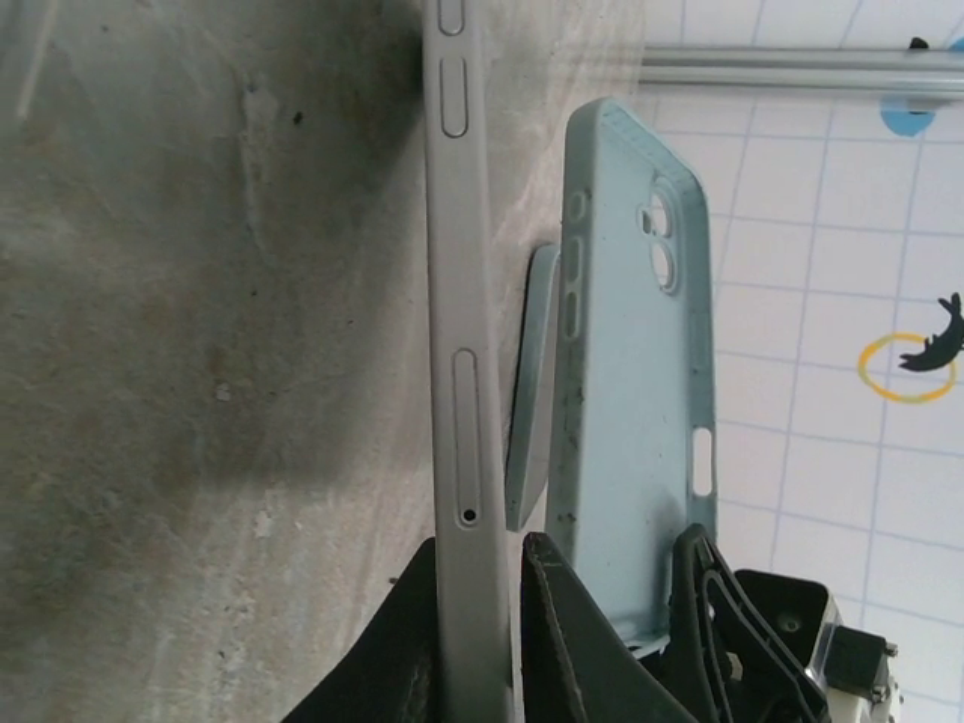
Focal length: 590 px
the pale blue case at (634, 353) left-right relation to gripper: Right
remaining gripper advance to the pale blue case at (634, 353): 8 centimetres
